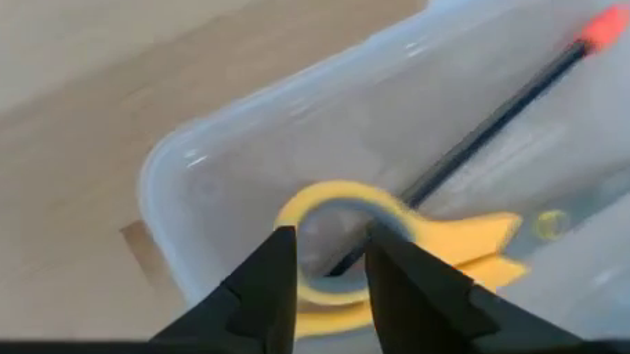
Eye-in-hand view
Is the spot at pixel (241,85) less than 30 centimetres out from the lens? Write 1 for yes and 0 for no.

1

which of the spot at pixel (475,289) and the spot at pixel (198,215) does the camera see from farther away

the spot at pixel (198,215)

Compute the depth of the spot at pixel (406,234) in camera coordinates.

14.4 centimetres

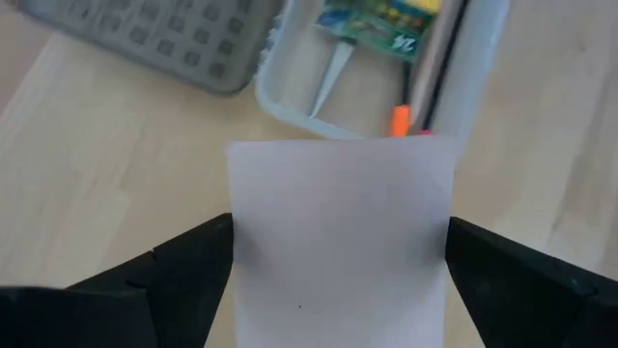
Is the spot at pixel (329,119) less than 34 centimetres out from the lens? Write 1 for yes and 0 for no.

1

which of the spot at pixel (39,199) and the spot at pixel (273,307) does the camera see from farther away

the spot at pixel (39,199)

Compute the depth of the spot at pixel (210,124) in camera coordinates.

21.3 centimetres

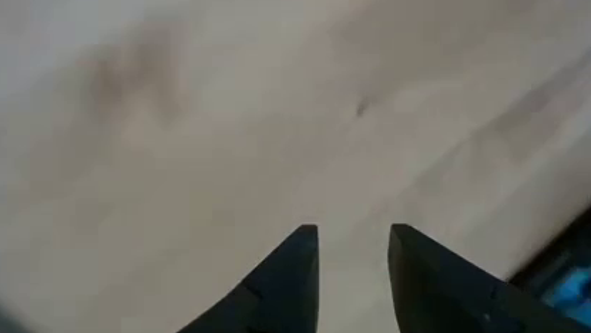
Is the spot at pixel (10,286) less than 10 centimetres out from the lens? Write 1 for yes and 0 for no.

0

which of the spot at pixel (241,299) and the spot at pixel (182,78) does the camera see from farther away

the spot at pixel (182,78)

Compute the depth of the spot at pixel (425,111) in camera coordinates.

27.5 centimetres

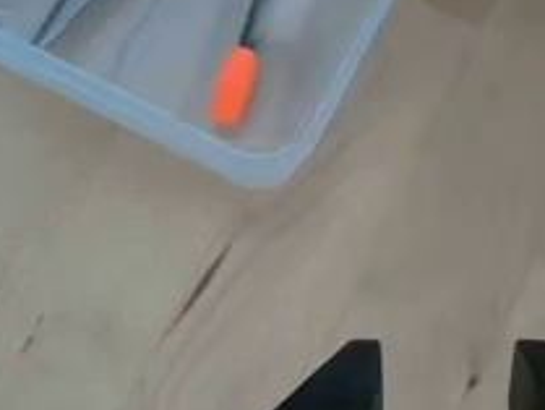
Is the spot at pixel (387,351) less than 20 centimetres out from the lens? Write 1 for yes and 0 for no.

0

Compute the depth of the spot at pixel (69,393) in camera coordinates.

26.1 centimetres

